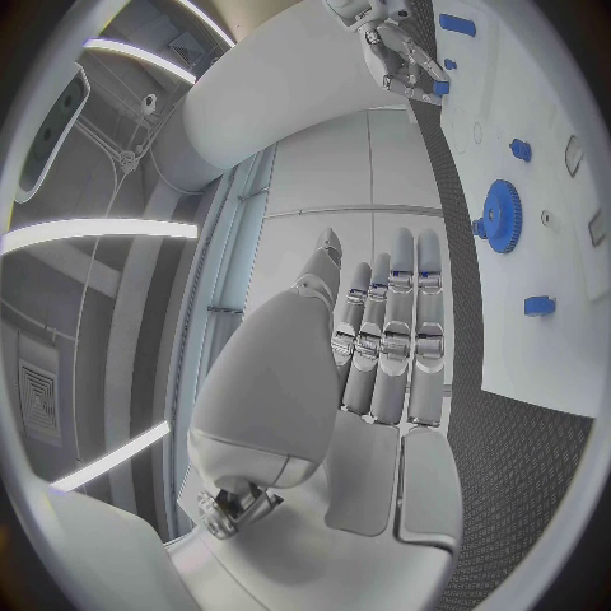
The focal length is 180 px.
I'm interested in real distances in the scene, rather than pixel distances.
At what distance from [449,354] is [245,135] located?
2.04m

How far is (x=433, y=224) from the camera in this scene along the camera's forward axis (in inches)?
33.66

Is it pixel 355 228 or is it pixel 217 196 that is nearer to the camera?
pixel 355 228

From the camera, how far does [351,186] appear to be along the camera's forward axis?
110.6 centimetres

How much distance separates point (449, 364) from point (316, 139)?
1.73 meters

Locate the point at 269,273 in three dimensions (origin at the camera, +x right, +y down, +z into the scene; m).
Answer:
(-0.289, -0.213, 1.241)

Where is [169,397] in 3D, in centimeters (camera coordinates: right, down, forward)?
(-146.4, 74.8, 140.0)

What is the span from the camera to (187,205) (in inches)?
71.01

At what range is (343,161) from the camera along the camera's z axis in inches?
45.95

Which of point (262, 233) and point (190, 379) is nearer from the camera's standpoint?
point (262, 233)

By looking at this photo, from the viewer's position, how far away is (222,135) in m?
1.18

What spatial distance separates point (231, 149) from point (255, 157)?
888 mm

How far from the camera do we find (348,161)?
1148mm

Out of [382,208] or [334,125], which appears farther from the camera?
[334,125]

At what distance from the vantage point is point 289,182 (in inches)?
52.20

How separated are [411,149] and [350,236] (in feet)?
2.60

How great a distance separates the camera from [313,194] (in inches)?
47.91

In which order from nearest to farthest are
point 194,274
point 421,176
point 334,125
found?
point 421,176 < point 334,125 < point 194,274

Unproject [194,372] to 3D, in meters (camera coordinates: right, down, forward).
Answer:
(-1.310, 0.577, 1.687)

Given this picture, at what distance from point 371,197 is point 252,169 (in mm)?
1835

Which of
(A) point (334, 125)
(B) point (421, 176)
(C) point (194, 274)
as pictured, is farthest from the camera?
(C) point (194, 274)

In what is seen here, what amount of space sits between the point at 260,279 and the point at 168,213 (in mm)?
1626

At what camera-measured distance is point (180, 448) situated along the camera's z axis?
1.41 metres
